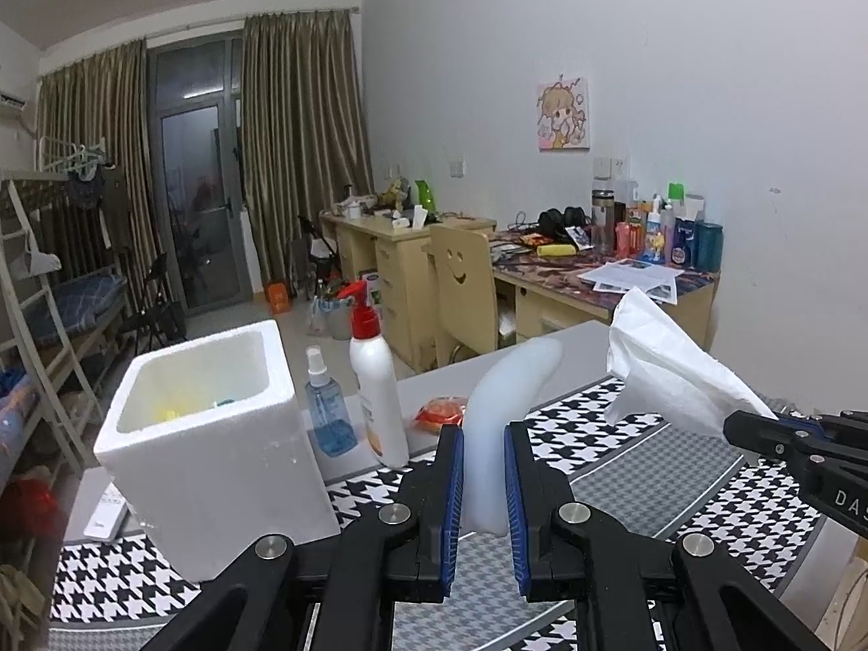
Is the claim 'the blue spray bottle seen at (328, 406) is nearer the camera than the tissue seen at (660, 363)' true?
No.
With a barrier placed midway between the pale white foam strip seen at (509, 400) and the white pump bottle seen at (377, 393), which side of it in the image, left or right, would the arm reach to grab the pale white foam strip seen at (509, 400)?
Right.
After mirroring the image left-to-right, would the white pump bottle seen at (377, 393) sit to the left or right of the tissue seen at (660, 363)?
Right.
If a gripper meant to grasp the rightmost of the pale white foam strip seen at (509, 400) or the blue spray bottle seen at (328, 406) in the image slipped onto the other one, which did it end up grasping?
The blue spray bottle.
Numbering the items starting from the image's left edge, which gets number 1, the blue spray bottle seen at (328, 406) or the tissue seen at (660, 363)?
The blue spray bottle.
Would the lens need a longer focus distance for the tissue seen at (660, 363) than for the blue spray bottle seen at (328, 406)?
No.
